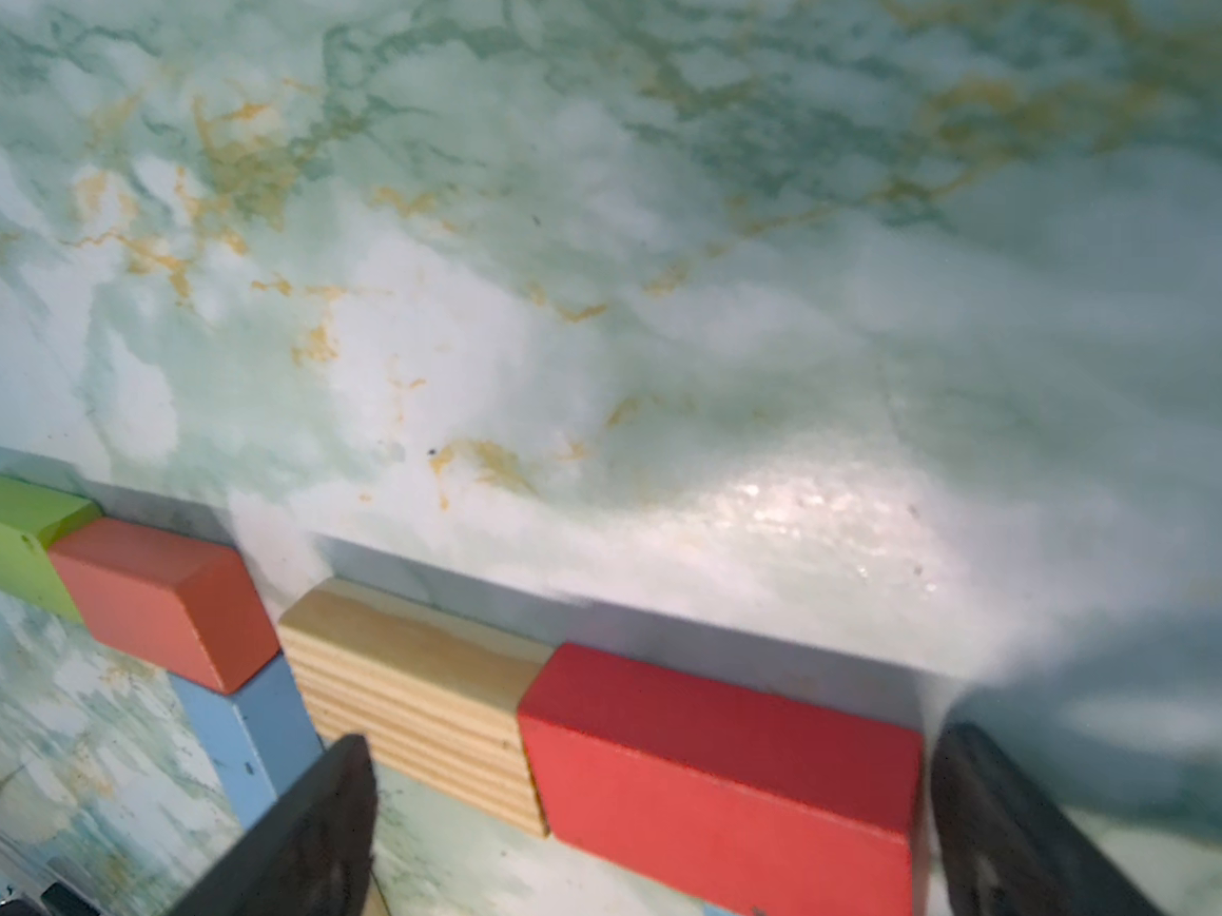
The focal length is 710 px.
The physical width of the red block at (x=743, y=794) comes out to 0.032 m.
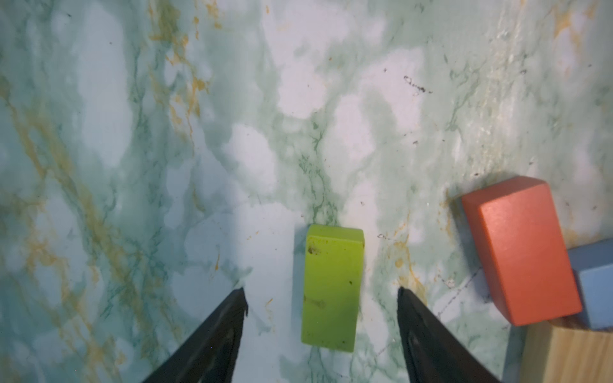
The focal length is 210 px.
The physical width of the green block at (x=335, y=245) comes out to 0.028 m.
